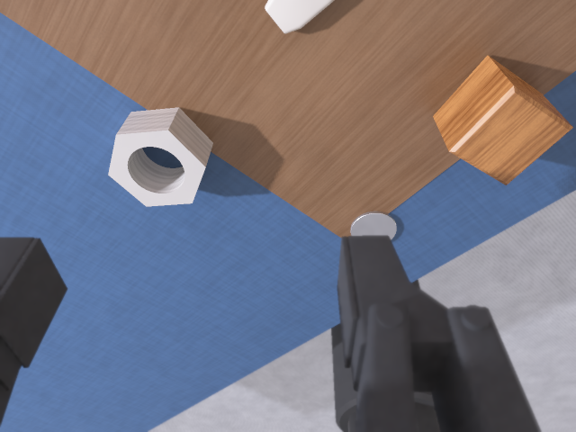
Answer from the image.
[request] Depth order question: does the nut @ (154, 175) come after the spot at (521, 108) going away from the camera?
[reply] Yes.
[request] What's the camera's distance to the cube @ (499, 121)? Reply in plain English.
[reply] I'd say 15.8 cm.
[request] For this image, is the spot at (251, 288) less than 20 cm away from the camera?
[reply] No.
[request] Out of the spot at (328, 42) and the coin @ (373, 225), which one is the farther away? Reply in plain English.
[reply] The coin @ (373, 225) sits farther back.
[request] Can you estimate how far the spot at (201, 185) is from the nut @ (154, 175)? Reply in plain English.
[reply] Around 2.5 cm, point to point.
